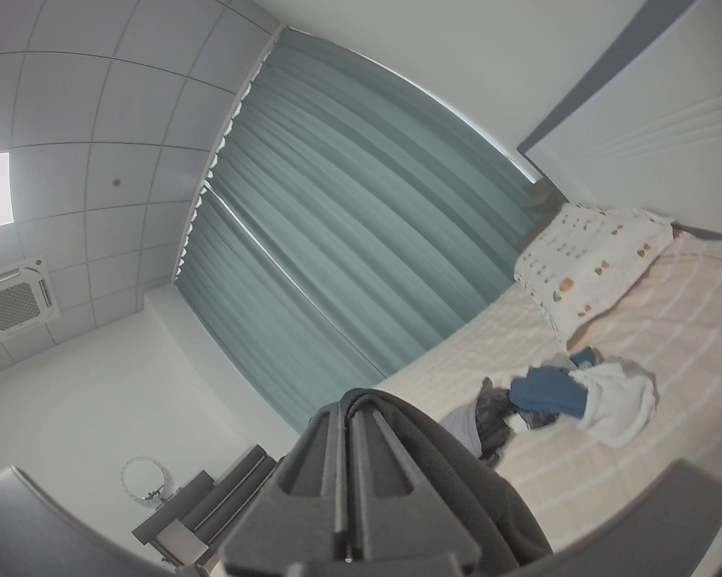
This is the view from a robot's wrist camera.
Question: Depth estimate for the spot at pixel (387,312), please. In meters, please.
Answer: It's 1.765 m away.

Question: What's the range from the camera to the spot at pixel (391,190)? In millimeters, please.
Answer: Approximately 1496 mm.

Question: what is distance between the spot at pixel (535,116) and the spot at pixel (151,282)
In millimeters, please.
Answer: Estimated: 3804 mm.

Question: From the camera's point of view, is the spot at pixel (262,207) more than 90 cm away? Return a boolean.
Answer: true

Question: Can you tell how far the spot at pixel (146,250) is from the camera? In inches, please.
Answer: Depth: 80.2 in.

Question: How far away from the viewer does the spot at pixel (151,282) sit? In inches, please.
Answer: 95.6 in from the camera.

